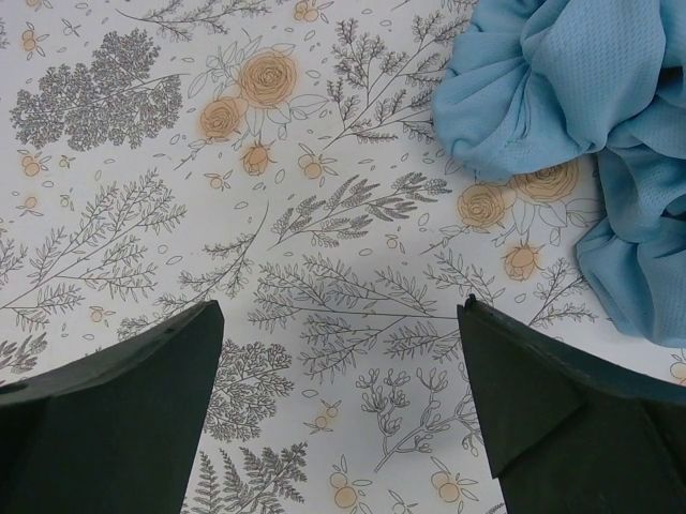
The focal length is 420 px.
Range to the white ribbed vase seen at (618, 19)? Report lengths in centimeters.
The camera can't see the white ribbed vase from here.

